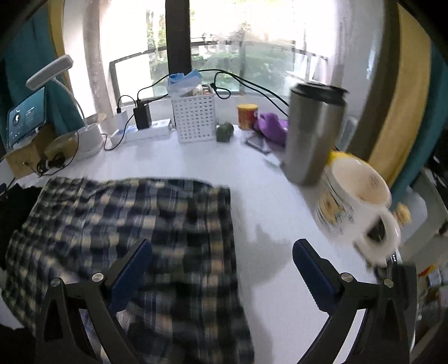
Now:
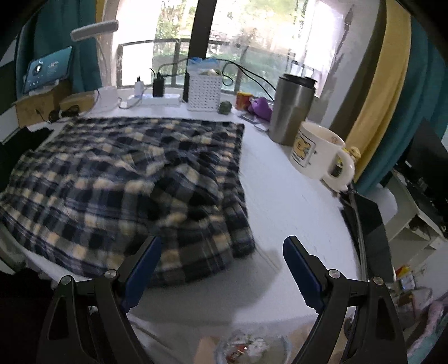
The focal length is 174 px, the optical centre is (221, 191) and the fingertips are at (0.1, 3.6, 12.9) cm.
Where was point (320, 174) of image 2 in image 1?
[353, 237]
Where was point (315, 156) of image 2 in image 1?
[351, 225]
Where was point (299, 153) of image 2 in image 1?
[328, 216]
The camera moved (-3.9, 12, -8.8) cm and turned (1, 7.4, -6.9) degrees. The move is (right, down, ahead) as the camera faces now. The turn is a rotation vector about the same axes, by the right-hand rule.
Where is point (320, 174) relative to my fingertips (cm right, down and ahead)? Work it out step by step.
Same point in image 1: (353, 237)
Lens distortion: too large to triangulate
Estimated depth ≈ 28.8 cm
Right of the camera ≈ 18.5 cm
Down from the camera ≈ -3.2 cm
From the fingertips = (right, down, depth) − fingertips = (18.5, -3.2, 28.8) − (0.1, 3.6, 12.9) = (18.4, -6.8, 15.9) cm
Would closing now pinch that exact spot? no
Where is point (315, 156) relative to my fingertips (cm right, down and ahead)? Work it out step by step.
Same point in image 1: (351, 225)
Lens distortion: too large to triangulate
Estimated depth ≈ 27.0 cm
Right of the camera ≈ 16.6 cm
Down from the camera ≈ -6.2 cm
From the fingertips = (right, down, depth) − fingertips = (16.6, -6.2, 27.0) − (0.1, 3.6, 12.9) = (16.5, -9.8, 14.1) cm
Would closing now pinch that exact spot? no
